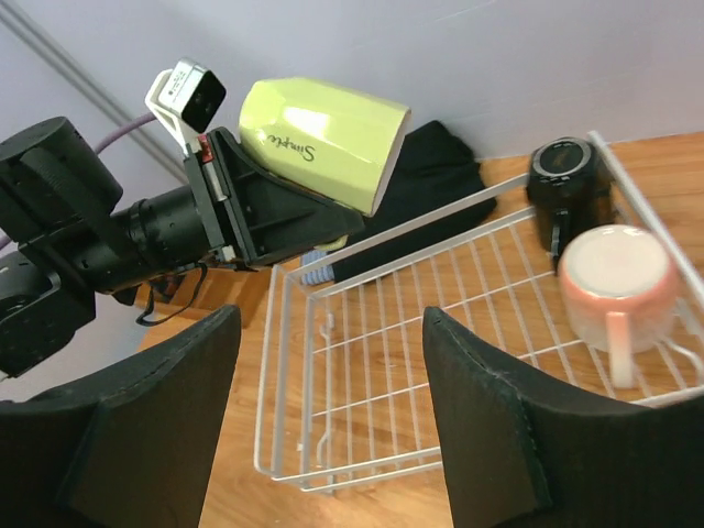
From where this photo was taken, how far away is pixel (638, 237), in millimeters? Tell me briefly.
Pixel (638, 237) appears at a camera distance of 346 millimeters.
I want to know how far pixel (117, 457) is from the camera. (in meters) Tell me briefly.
The estimated depth of pixel (117, 457) from the camera is 0.070 meters.
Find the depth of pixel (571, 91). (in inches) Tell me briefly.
Measured from the camera, pixel (571, 91) is 20.9 inches away.
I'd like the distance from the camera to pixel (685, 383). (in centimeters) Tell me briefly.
The range from the camera to pixel (685, 383) is 38.5 centimeters.
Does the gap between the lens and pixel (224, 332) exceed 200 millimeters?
no
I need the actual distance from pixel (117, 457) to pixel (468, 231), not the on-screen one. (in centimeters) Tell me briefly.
Measured in 3D, the distance from pixel (117, 457) to pixel (468, 231) is 51.5 centimeters.
